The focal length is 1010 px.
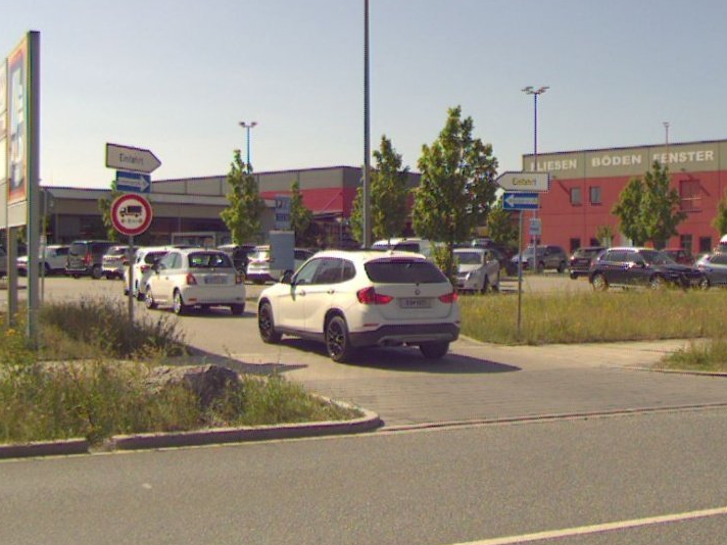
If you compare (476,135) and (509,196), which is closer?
(509,196)

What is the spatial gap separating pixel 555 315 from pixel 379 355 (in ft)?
16.4

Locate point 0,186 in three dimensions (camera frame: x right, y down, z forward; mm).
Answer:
(-6152, -1402, 16934)

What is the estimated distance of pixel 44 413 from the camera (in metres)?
8.51

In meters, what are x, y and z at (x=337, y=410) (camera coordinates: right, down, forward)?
(-0.25, 1.24, 9.44)

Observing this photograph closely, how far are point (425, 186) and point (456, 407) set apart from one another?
16361mm

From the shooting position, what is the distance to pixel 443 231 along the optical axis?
25852 millimetres

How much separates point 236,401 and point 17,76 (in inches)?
307

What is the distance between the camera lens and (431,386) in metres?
11.6

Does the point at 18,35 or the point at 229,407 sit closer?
the point at 229,407

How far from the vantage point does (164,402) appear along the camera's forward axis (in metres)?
8.87

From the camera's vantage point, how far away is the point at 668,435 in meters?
8.70

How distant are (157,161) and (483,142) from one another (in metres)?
12.6

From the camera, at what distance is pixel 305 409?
31.4 feet

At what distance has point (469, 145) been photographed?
25954 millimetres

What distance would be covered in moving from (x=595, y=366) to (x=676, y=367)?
41.4 inches

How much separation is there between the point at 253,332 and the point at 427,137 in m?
10.1

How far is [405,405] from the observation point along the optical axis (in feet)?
33.2

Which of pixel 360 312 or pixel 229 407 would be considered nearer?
pixel 229 407

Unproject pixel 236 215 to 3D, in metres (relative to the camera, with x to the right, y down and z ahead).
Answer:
(-6.05, -2.61, 47.76)

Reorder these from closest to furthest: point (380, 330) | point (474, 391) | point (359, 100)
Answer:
point (474, 391), point (380, 330), point (359, 100)

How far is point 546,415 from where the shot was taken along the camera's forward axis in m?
9.93

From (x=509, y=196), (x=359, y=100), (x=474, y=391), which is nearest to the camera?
(x=474, y=391)
